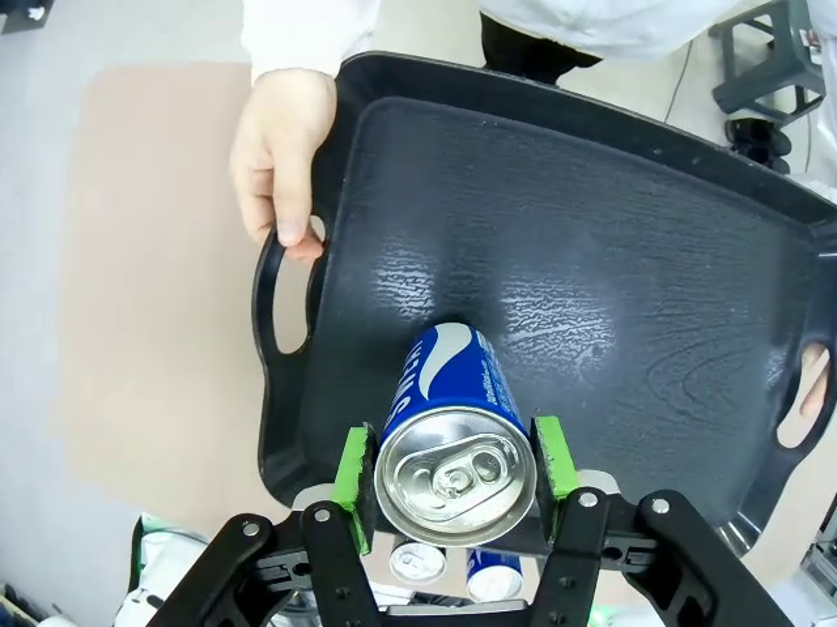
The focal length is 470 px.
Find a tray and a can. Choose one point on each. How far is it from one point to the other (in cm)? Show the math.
Tray: at (646, 274), depth ≈ 28.0 cm
Can: at (454, 470), depth ≈ 13.2 cm
Gap in the image plane ≈ 15.5 cm
Depth gap = 28.0 − 13.2 = 14.8 cm
Total distance = √(gap in the image plane² + depth gap²) = √(15.5² + 14.8²) = 21.4 cm
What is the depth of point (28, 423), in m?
1.587
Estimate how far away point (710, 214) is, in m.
0.268
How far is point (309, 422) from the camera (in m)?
0.316
